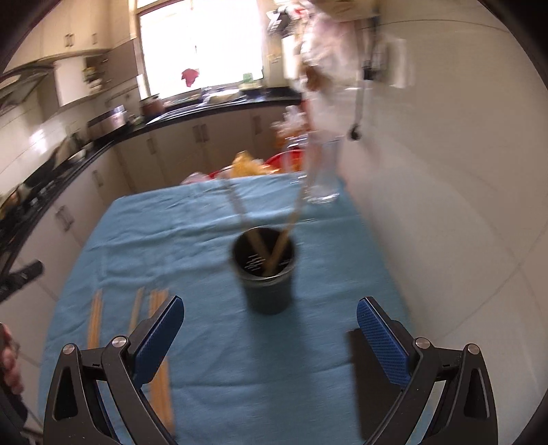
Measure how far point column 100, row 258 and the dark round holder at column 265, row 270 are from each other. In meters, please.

roughly 0.407 m

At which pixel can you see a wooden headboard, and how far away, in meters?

not in the image

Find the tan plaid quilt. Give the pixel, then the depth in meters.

tan plaid quilt not found

